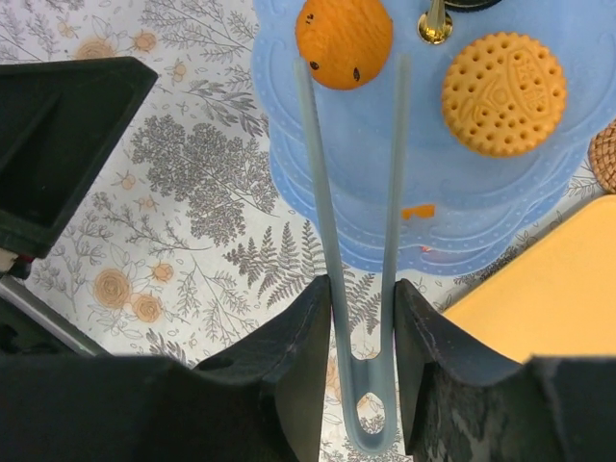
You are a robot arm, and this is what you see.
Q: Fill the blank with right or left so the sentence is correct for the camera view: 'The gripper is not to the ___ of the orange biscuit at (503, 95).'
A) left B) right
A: B
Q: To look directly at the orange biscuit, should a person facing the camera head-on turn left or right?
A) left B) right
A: A
